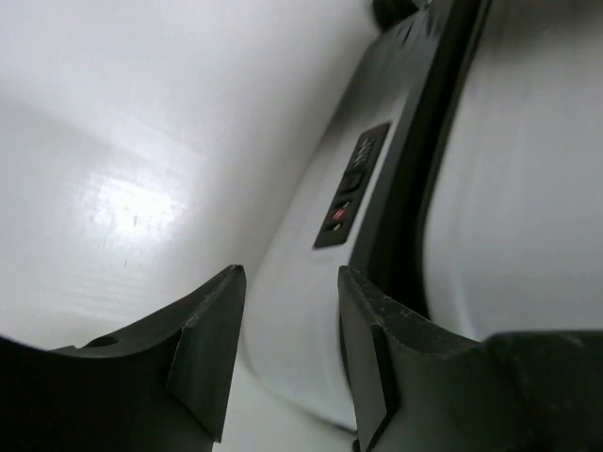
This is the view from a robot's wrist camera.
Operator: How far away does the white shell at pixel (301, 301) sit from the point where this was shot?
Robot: 19.5 cm
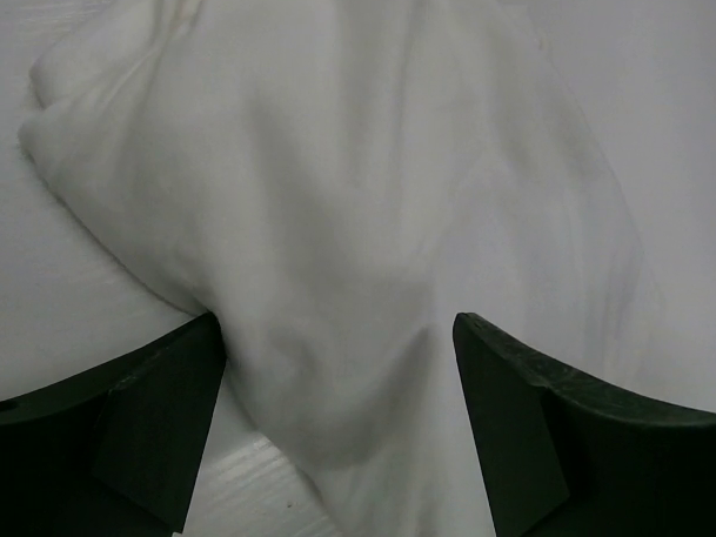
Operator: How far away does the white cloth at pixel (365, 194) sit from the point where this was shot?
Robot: 15.2 cm
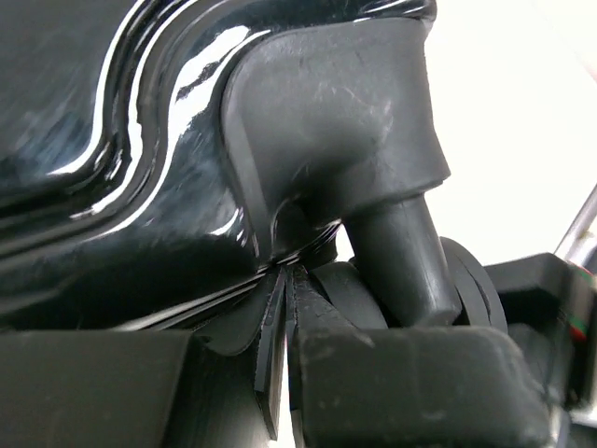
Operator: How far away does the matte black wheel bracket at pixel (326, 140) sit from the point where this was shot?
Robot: 10.8 cm
